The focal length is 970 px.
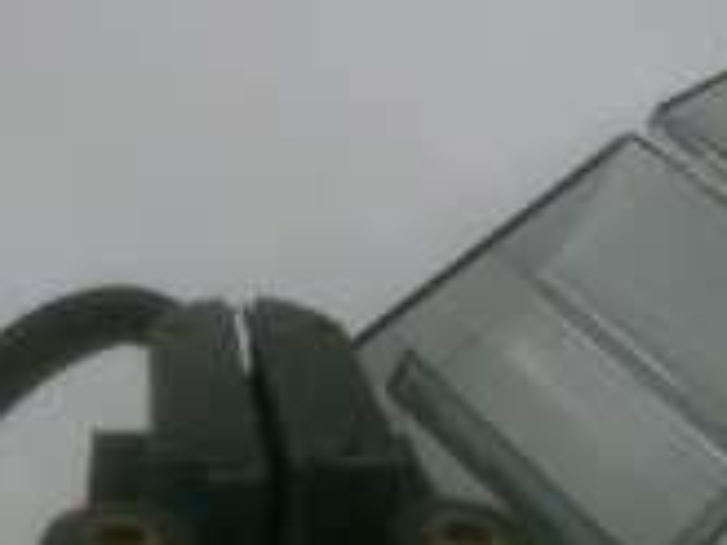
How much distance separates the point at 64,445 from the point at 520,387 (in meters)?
0.099

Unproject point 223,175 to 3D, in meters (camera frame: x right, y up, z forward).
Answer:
(-0.035, 0.025, 0.242)

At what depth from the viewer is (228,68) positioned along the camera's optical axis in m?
0.263

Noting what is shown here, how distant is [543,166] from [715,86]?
0.144ft

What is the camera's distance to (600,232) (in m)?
0.225

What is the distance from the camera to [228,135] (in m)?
0.250

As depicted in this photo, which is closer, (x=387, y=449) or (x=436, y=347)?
(x=387, y=449)

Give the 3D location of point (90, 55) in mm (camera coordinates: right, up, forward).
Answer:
(-74, 60, 257)

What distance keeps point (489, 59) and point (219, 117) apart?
79 millimetres

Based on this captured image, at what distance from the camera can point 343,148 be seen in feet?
0.836

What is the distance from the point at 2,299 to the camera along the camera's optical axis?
0.687 ft

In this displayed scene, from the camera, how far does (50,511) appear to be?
0.604 ft

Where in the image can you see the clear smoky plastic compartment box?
[636,383]

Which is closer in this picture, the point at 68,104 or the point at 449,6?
the point at 68,104

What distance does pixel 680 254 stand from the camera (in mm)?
215

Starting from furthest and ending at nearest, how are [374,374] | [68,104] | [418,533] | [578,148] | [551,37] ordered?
[551,37], [578,148], [68,104], [374,374], [418,533]

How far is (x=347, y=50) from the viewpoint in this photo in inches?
10.84

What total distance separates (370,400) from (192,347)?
0.018 metres
